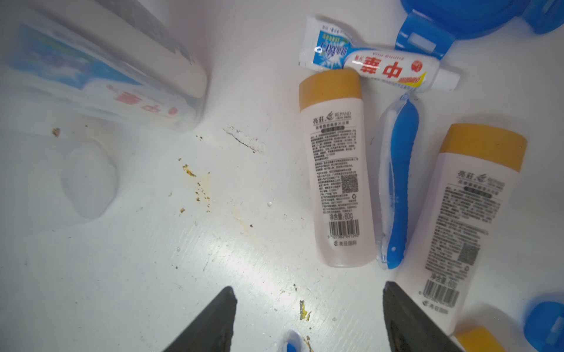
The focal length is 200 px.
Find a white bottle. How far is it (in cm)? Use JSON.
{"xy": [332, 106], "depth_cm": 12.7}
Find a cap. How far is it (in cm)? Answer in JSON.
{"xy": [332, 84], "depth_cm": 12.8}
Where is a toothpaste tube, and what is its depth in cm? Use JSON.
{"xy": [332, 50], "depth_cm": 14.0}
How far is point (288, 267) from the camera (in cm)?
16.0
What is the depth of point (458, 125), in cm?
12.5
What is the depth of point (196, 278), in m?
0.176
